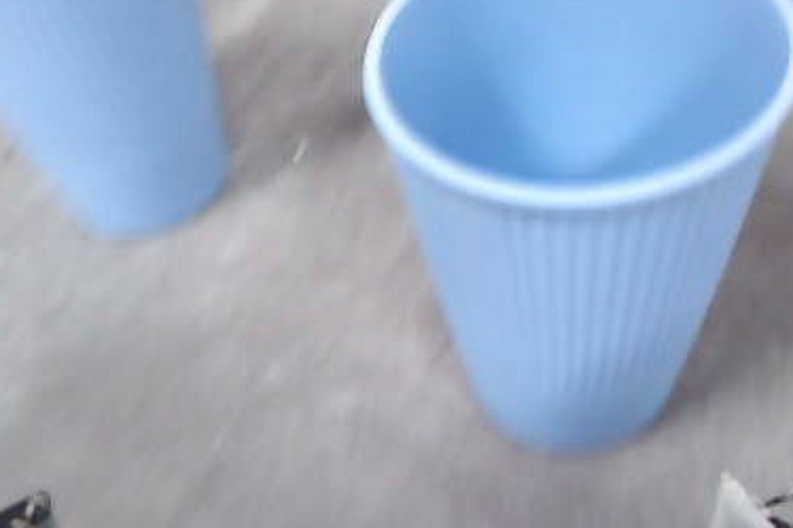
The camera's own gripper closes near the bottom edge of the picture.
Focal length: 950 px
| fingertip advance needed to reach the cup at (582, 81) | 12.4 centimeters |
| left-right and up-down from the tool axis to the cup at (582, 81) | right 4.5 centimeters, up 4.6 centimeters |
